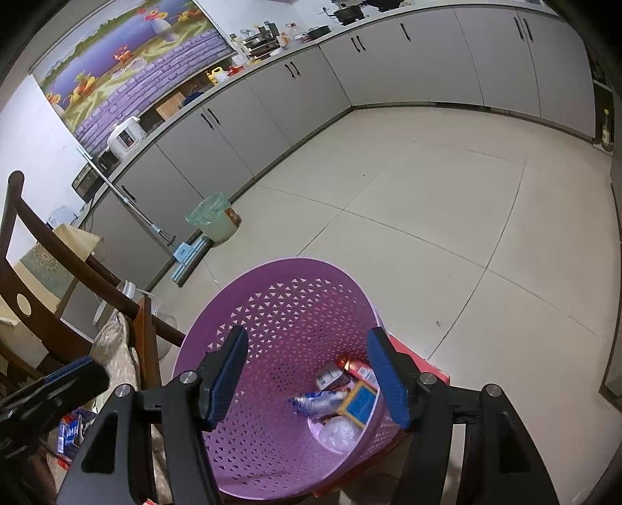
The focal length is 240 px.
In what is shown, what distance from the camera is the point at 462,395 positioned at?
0.063 metres

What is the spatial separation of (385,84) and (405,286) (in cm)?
164.3

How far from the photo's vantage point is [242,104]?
130.8 cm

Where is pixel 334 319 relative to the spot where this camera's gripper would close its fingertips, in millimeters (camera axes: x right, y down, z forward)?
(32, 25, 150)

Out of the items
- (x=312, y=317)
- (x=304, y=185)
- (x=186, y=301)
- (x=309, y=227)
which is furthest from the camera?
(x=304, y=185)

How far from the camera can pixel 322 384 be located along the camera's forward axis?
323 millimetres

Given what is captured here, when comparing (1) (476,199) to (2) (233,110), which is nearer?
(1) (476,199)

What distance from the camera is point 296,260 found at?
8.88 inches

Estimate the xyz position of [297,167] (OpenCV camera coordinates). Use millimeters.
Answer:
(-60, -654, 1459)

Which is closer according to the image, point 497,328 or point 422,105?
point 497,328

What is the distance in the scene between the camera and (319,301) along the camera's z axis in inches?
10.33

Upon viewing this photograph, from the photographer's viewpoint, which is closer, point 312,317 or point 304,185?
point 312,317

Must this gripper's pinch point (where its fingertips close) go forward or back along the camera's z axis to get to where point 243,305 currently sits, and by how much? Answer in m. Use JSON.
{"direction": "forward", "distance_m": 0.136}

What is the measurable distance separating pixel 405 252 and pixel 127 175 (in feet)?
5.080

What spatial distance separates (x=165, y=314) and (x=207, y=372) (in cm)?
122.2

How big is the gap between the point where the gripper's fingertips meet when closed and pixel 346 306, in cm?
12.2

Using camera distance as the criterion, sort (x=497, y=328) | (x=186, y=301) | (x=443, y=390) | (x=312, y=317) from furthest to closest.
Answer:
(x=186, y=301) > (x=497, y=328) > (x=312, y=317) > (x=443, y=390)

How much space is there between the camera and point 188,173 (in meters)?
1.326

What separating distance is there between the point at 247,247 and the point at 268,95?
1.162 m

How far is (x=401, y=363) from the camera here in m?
0.086

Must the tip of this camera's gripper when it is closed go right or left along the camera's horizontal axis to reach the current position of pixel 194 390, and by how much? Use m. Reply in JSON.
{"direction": "left", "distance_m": 0.040}

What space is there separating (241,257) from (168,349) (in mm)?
590

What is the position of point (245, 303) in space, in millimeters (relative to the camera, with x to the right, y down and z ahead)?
(-70, 40, 264)

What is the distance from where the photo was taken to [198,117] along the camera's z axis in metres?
1.192

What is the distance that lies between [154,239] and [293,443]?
1542 mm

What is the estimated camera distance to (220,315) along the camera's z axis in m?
0.254

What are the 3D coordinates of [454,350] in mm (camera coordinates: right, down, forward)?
(337, 189, 445)
